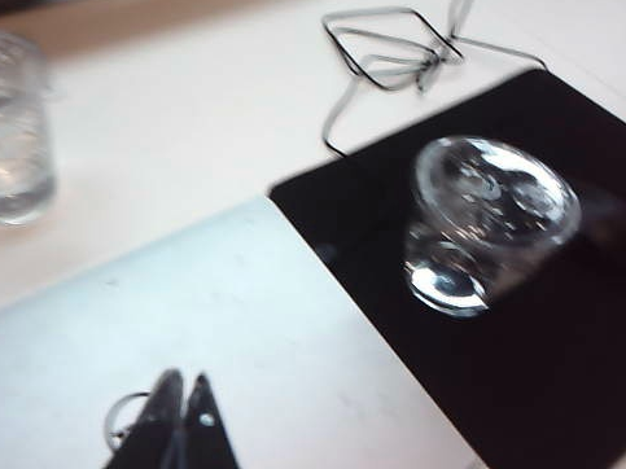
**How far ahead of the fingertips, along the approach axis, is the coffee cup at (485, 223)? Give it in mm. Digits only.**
227

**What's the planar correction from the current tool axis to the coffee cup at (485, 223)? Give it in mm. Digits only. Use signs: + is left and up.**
-151, -125

